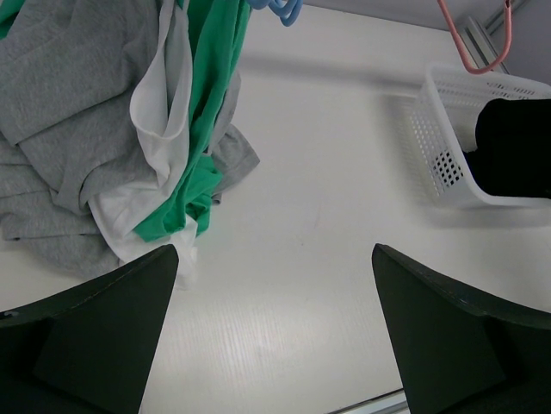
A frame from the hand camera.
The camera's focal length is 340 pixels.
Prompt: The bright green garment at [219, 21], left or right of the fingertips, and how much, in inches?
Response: Roughly 1.3 in to the left for the bright green garment at [219, 21].

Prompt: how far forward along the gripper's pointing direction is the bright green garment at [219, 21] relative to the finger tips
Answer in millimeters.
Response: Around 126 mm forward.

